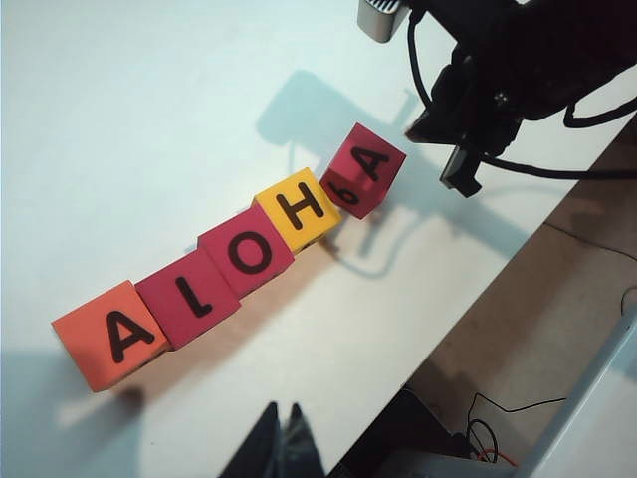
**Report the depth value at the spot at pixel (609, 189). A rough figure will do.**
60 inches

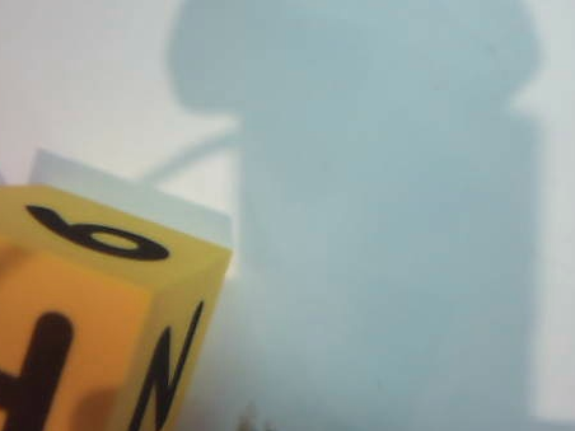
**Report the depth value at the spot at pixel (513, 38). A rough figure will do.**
5 inches

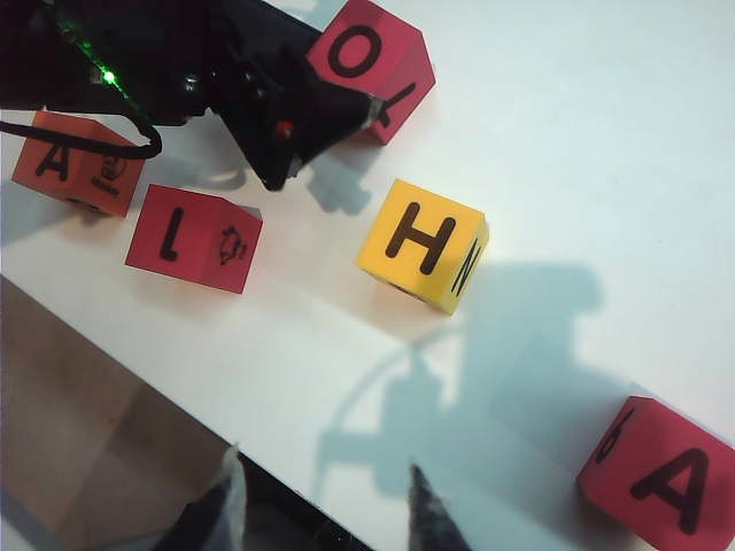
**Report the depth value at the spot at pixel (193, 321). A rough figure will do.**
13 inches

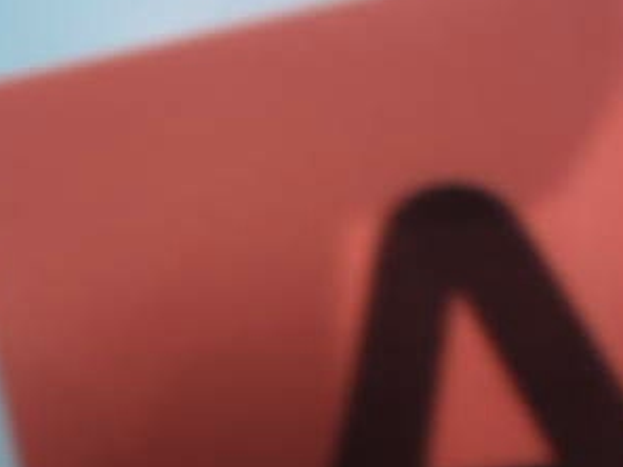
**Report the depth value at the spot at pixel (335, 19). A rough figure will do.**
2 inches

